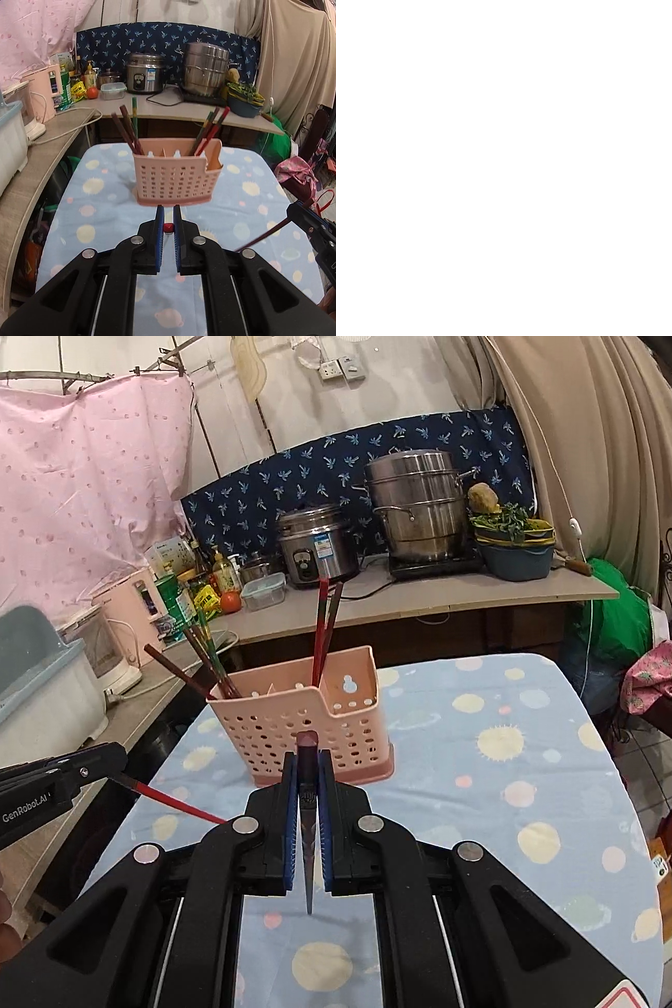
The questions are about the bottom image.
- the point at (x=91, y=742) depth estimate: 482 millimetres
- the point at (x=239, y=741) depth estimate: 364 millimetres
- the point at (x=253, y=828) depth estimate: 70 millimetres
